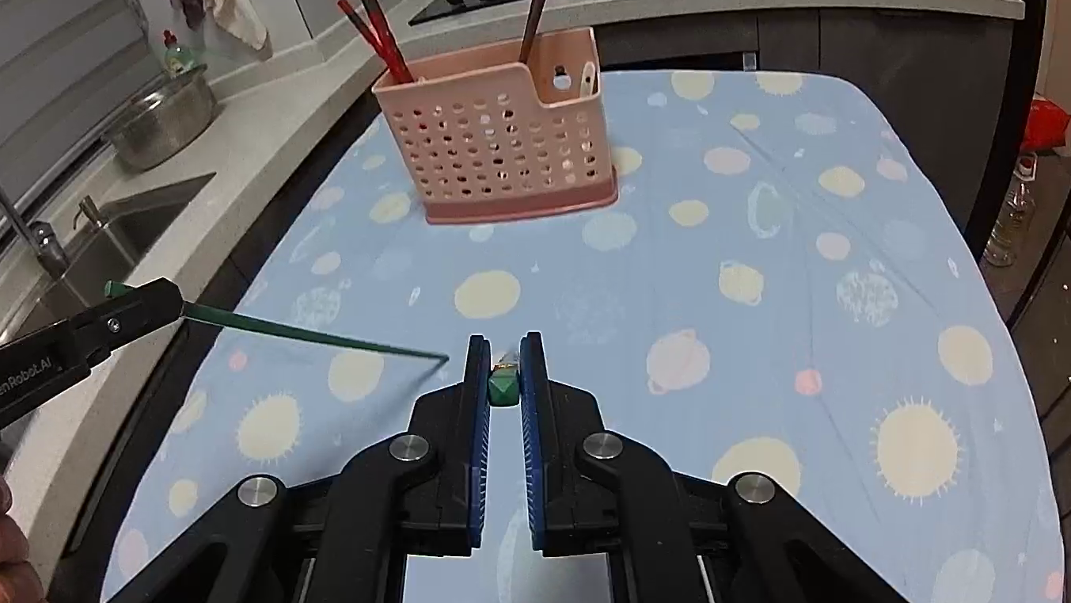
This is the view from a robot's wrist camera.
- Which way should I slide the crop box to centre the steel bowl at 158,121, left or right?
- Left.
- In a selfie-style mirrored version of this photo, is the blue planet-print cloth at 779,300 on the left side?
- Yes.
